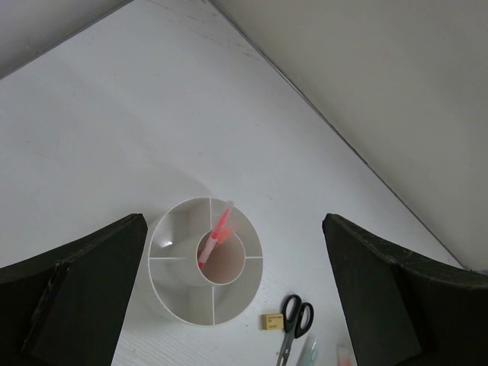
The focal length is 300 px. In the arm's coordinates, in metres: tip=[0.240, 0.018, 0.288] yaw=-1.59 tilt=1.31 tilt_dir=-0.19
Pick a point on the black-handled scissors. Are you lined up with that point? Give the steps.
Black-handled scissors: at (293, 329)
Where the gripper would land if lowered vertically: (122, 270)
Offset right in the image ≈ 0.280 m
Offset up in the image ≈ -0.081 m
Image right, in the arm's axes = (cos(yaw), sin(yaw)) = (cos(-1.59), sin(-1.59)) = (-0.019, -1.000)
Image up, in the arm's axes = (-sin(yaw), cos(yaw)) = (1.000, -0.019)
Move = offset right × image right + offset up × image up = 0.280 × (-0.019, -1.000) + (-0.081) × (1.000, -0.019) = (-0.086, -0.278) m
Goal = tip + move = (0.240, 0.018) + (-0.086, -0.278) = (0.154, -0.260) m
Distance to move = √((-0.086)² + (-0.278)²) = 0.291 m
Lined up (within 0.02 m)? 0.291 ≥ 0.02, so no
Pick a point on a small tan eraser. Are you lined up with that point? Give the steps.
Small tan eraser: at (271, 320)
Where the gripper would land if lowered vertically: (122, 270)
Offset right in the image ≈ 0.228 m
Offset up in the image ≈ -0.066 m
Image right, in the arm's axes = (cos(yaw), sin(yaw)) = (cos(-1.59), sin(-1.59)) = (-0.019, -1.000)
Image up, in the arm's axes = (-sin(yaw), cos(yaw)) = (1.000, -0.019)
Move = offset right × image right + offset up × image up = 0.228 × (-0.019, -1.000) + (-0.066) × (1.000, -0.019) = (-0.070, -0.227) m
Goal = tip + move = (0.240, 0.018) + (-0.070, -0.227) = (0.170, -0.209) m
Distance to move = √((-0.070)² + (-0.227)²) = 0.238 m
Lined up (within 0.02 m)? 0.238 ≥ 0.02, so no
